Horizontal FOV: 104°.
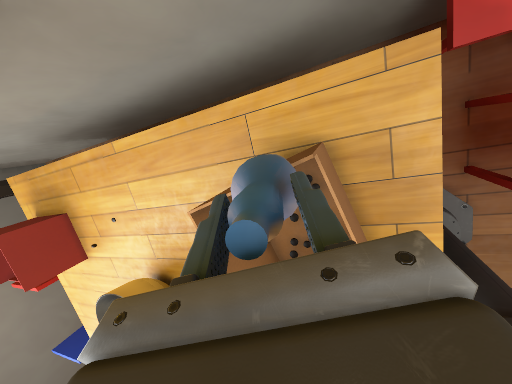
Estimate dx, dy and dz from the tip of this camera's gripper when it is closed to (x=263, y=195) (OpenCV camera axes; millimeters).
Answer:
(0, 0, -47)

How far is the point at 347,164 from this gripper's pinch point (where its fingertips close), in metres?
0.478

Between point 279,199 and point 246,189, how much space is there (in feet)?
0.067

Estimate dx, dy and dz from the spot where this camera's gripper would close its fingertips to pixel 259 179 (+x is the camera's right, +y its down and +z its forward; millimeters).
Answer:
(-1, -11, -2)

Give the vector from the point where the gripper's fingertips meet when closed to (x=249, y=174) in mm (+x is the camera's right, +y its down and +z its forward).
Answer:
(-9, -16, 14)

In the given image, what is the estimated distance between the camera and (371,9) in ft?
2.231

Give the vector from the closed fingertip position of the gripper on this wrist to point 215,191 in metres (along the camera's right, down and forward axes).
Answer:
(-0.153, -0.003, 0.587)

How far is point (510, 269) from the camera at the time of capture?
43.34 inches

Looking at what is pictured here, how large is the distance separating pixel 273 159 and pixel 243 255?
11.1cm

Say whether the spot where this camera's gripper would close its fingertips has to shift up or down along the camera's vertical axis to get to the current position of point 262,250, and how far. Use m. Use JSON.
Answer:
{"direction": "down", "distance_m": 0.023}

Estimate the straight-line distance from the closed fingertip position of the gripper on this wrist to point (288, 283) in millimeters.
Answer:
98

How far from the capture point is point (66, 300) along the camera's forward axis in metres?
2.447

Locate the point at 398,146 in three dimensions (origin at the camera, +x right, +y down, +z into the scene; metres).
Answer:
(0.355, -0.113, 0.501)

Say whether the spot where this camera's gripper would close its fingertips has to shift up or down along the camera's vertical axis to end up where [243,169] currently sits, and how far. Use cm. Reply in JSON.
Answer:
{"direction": "up", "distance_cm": 2.2}

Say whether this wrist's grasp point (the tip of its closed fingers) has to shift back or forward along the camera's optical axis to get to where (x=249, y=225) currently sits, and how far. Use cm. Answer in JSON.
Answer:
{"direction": "back", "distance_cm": 7.2}

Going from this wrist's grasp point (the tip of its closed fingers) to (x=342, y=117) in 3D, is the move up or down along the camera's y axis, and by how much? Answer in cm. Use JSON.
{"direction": "up", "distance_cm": 19.6}

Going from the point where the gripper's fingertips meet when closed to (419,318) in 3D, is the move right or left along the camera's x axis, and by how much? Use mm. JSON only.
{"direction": "right", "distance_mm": 31}

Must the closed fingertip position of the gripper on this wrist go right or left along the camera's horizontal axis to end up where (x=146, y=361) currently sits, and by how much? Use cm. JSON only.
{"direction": "left", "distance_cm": 3.3}

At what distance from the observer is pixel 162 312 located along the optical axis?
0.215ft
